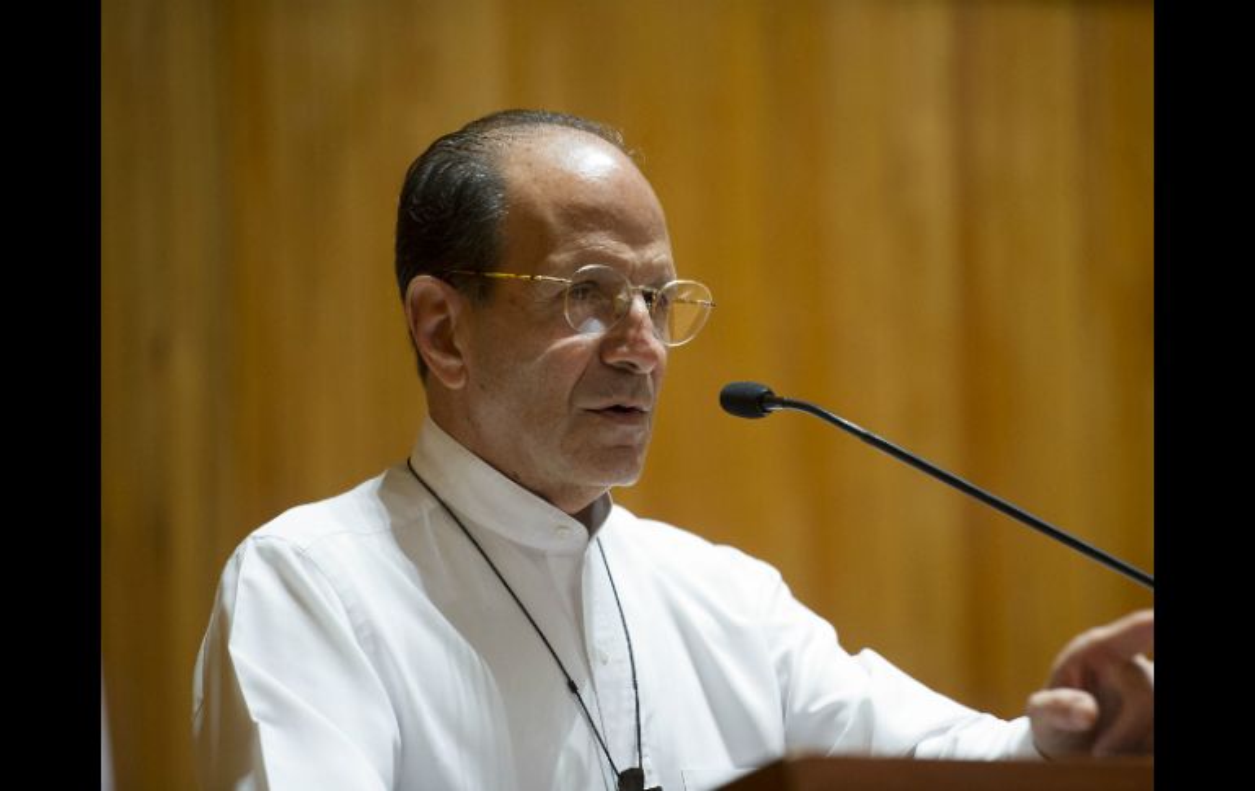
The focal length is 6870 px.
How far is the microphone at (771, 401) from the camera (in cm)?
398.3
